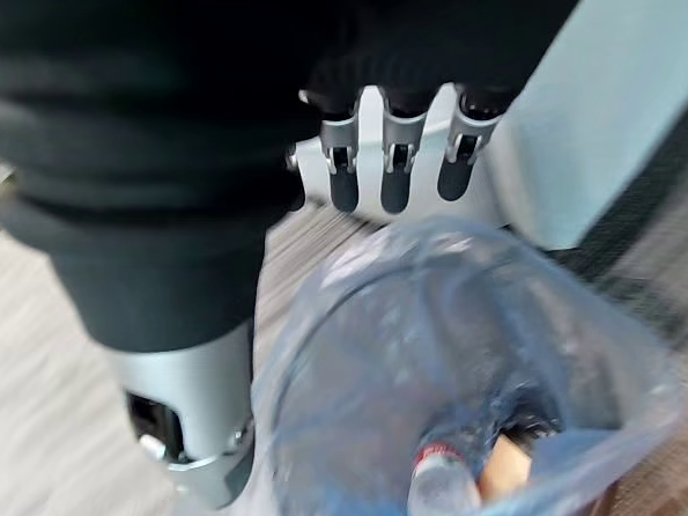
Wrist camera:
dist the spot at (8, 159) to the spot at (468, 12)? Give it in centimeters. No need to be exact. Leave out the unit. Answer: 7
Please determine whether the spot at (8, 159) is closer to the camera than the spot at (601, 260). Answer: Yes
farther from camera: the spot at (570, 156) than the spot at (468, 12)? Answer: Yes
